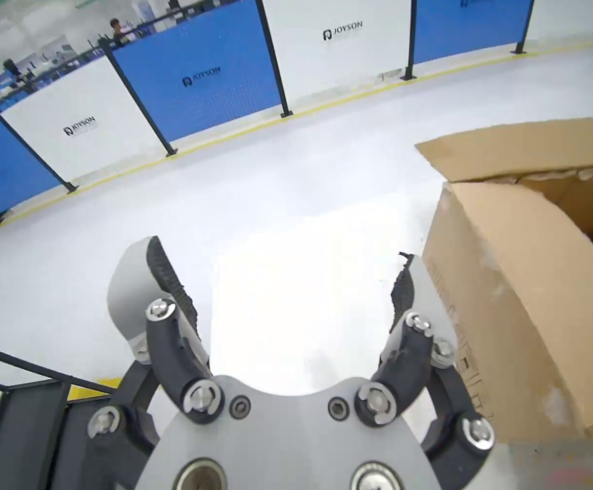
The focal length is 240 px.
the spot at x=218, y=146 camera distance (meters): 2.47
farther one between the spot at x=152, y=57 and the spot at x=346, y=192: spot at x=152, y=57
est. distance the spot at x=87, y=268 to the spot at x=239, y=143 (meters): 1.76
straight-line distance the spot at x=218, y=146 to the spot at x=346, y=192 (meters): 1.63
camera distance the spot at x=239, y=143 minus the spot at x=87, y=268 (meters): 0.72
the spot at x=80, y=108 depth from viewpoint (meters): 2.13
